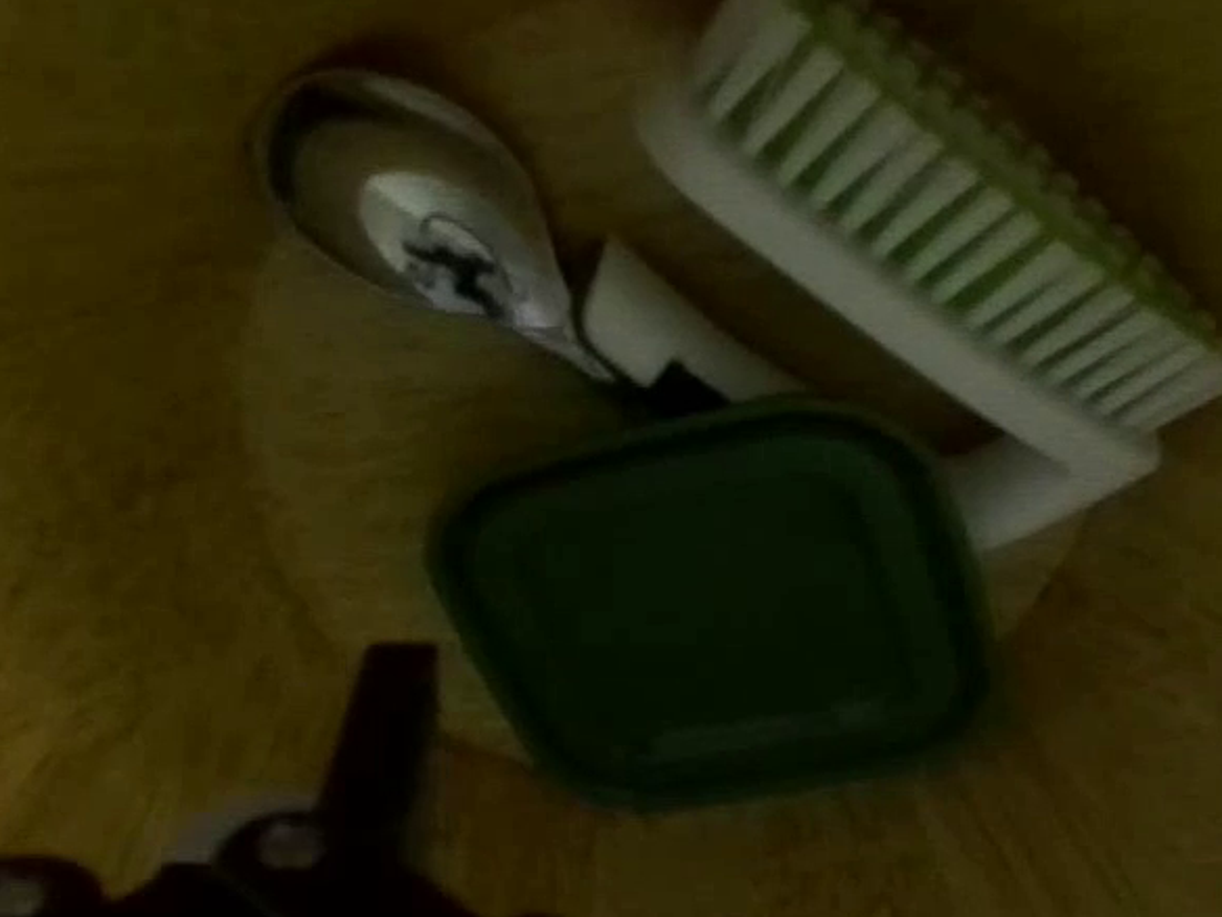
For a vector drawn from the green lid @ x=720, y=612 to the white-green brush @ x=934, y=222 in image coordinates, does its horizontal component point right or left? Right.
Someone faces the lens and wants the spoon @ x=432, y=202. Starting from the white-green brush @ x=934, y=222, which way should they reach, their left or right? Right.
As the camera sees it, on which side, right or left, is the green lid @ x=720, y=612 free to be touched without a sideways swipe also catching the spoon @ x=432, y=202? Right.
